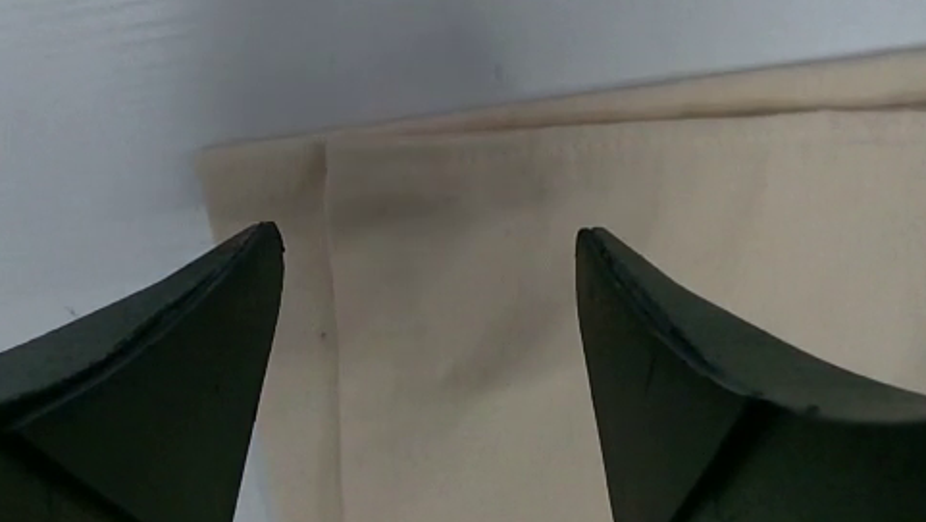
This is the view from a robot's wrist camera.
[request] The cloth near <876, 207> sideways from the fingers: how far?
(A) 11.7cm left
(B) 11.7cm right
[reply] (B)
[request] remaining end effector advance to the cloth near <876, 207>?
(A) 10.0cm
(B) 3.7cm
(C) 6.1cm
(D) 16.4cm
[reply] (B)
